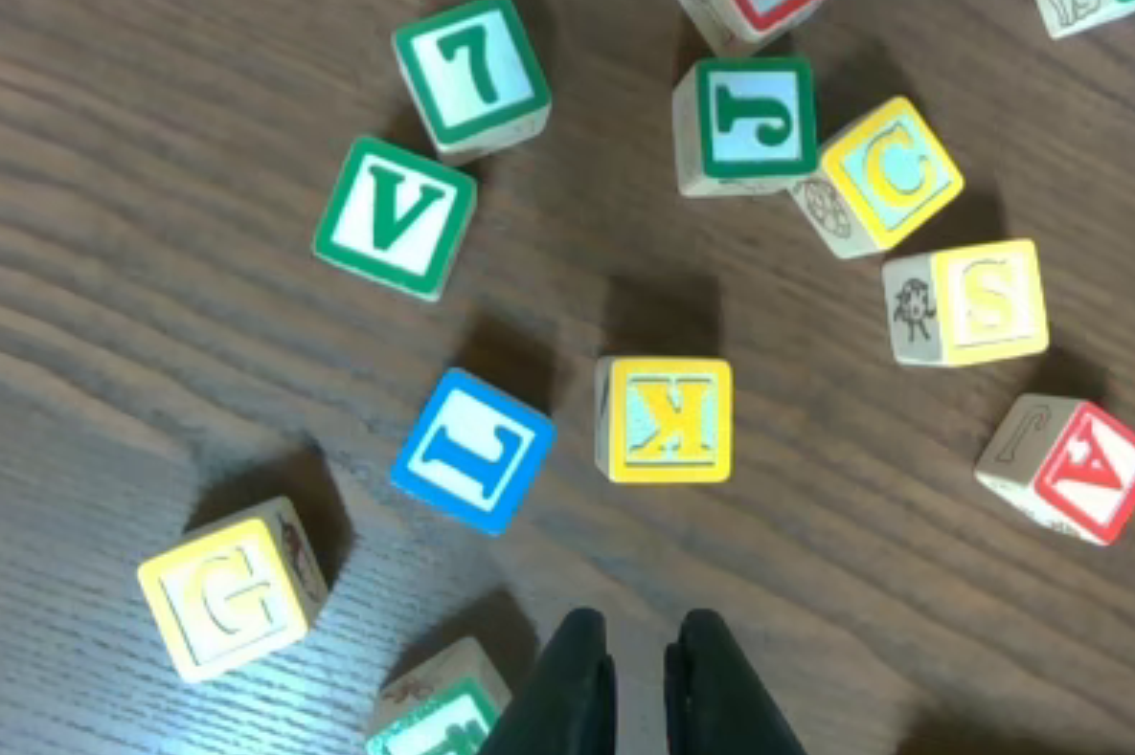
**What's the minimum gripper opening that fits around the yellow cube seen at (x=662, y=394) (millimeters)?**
Approximately 33 mm

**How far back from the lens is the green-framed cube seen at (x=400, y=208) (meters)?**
Approximately 0.218 m

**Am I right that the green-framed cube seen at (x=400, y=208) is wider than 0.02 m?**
Yes

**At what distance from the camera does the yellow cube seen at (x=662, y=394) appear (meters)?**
Approximately 0.227 m

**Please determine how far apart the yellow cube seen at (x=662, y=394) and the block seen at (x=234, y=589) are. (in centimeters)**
Approximately 10.8 cm

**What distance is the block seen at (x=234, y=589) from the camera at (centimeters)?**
Approximately 21.1 cm

